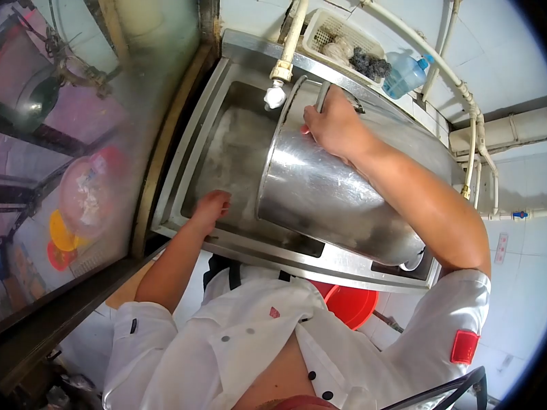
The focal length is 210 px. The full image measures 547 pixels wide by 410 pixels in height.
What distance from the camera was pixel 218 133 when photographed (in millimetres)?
784

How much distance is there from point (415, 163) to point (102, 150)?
1.144 m

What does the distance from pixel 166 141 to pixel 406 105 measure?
3.105 ft

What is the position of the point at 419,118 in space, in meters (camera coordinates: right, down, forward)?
(0.670, -0.374, 0.717)

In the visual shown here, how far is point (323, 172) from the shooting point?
0.365m

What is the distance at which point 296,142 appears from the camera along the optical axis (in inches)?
14.20

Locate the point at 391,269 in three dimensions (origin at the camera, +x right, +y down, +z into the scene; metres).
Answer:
(0.568, 0.311, 0.857)

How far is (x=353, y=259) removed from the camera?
0.761m

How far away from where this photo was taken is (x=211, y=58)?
64.8 centimetres

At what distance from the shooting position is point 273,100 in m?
0.356

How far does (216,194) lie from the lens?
526 millimetres

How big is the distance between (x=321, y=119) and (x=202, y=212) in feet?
1.156

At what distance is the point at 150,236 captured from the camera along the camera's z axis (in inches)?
22.63

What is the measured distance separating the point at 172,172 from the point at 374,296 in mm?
1466

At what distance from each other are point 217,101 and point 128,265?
0.584 metres

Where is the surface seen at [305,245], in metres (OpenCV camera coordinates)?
(0.139, 0.177, 0.899)

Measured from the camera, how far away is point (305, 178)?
0.377 meters
